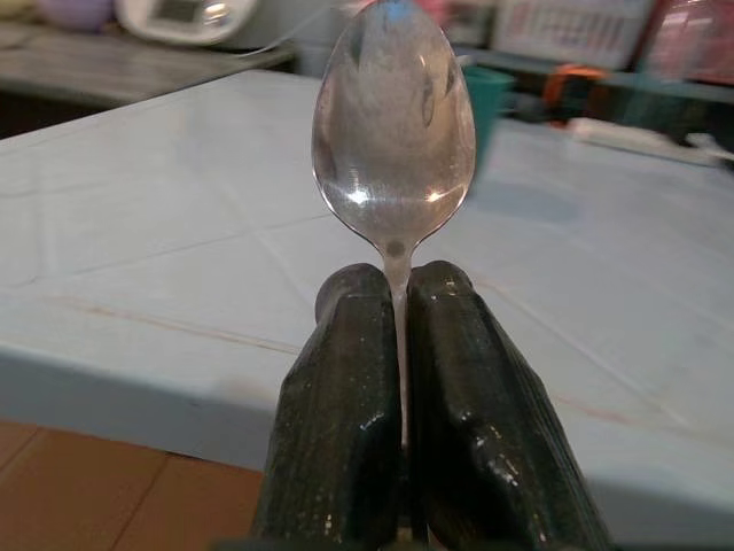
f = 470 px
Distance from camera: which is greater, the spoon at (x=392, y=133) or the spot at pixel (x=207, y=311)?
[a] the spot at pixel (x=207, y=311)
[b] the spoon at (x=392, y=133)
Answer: [a] the spot at pixel (x=207, y=311)
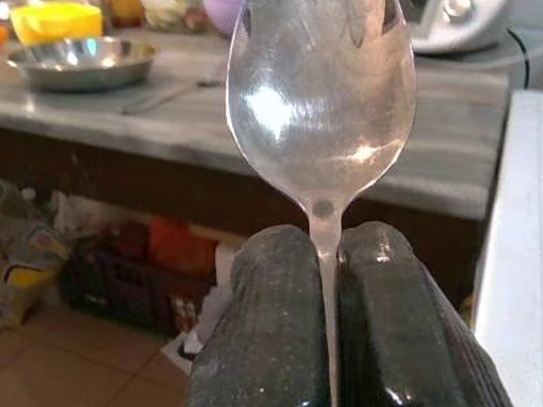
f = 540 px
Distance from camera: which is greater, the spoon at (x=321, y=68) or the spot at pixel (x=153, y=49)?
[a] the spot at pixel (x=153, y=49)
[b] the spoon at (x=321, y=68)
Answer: [a] the spot at pixel (x=153, y=49)
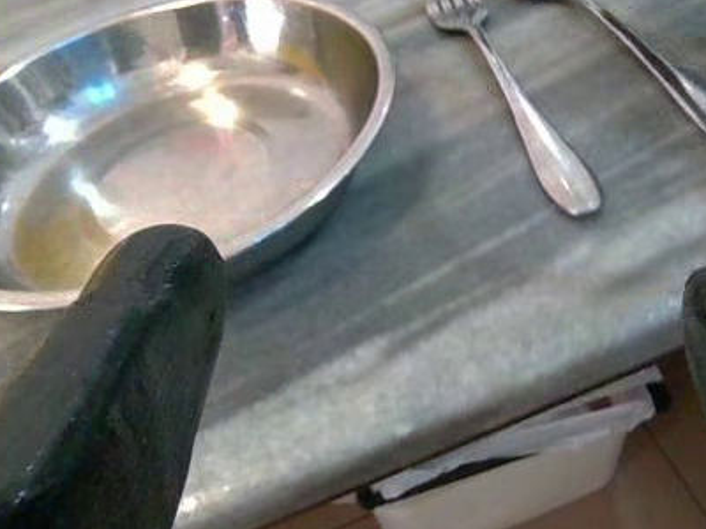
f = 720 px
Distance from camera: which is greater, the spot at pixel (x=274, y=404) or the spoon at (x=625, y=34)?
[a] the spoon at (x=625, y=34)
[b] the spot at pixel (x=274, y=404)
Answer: [a] the spoon at (x=625, y=34)
